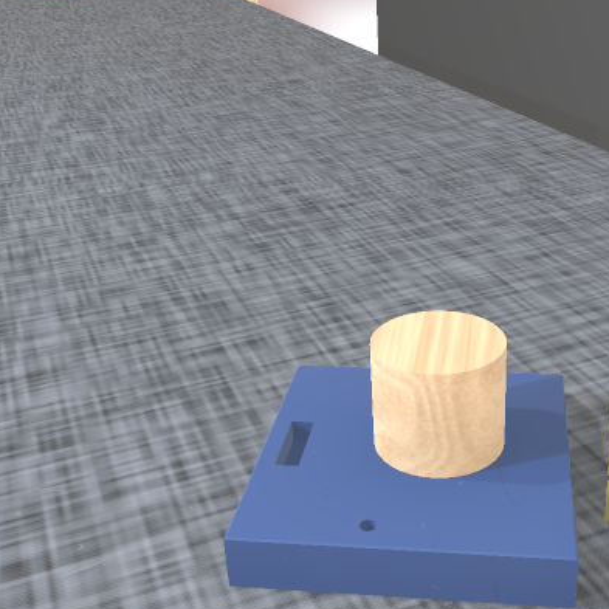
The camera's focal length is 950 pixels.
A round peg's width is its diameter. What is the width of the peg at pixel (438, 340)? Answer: approx. 4 centimetres
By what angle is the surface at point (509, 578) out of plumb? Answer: approx. 0 degrees
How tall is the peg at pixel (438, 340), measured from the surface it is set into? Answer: approx. 3 centimetres
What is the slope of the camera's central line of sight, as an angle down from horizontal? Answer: approx. 25 degrees
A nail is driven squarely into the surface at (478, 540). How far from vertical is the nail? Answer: approx. 0 degrees
